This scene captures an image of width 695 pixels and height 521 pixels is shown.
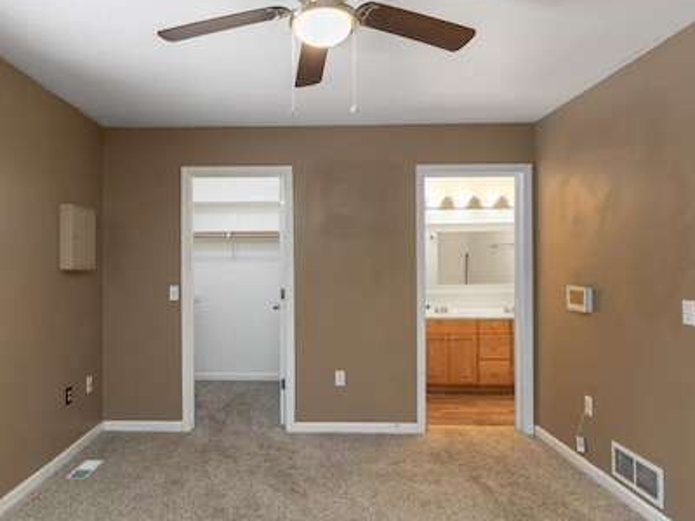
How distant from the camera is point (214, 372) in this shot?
540 cm

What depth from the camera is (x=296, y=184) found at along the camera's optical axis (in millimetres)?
3788

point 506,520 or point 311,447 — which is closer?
point 506,520

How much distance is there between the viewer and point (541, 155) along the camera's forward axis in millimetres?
3828

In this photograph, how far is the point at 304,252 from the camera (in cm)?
379

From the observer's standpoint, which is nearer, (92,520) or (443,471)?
(92,520)

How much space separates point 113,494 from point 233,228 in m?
3.22

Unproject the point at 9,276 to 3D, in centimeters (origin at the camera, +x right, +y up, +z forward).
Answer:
(-181, -9, 241)

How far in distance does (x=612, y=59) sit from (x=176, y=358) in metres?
3.40

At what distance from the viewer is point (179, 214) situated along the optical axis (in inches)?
145

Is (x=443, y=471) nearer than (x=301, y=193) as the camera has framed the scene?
Yes

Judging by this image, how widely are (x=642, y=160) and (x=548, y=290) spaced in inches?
49.1

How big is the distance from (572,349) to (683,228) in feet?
3.97

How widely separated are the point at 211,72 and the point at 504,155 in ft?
7.69

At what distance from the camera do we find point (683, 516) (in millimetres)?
2393

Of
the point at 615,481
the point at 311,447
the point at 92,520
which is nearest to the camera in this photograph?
the point at 92,520

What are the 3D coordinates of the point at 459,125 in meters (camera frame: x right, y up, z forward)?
(0.85, 1.04, 3.92)

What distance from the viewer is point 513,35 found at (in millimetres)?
2421

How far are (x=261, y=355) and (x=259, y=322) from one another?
1.23ft

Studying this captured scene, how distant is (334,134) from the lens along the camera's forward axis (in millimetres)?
3819

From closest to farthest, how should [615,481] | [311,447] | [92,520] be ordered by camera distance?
[92,520] < [615,481] < [311,447]

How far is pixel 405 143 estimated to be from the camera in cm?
387

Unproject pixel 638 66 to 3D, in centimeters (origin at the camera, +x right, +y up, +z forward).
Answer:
(148, 100, 273)
